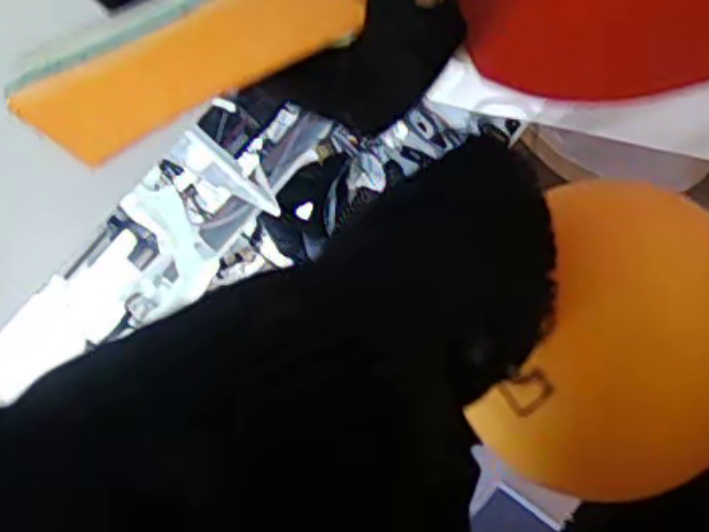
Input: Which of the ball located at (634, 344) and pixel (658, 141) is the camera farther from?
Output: pixel (658, 141)
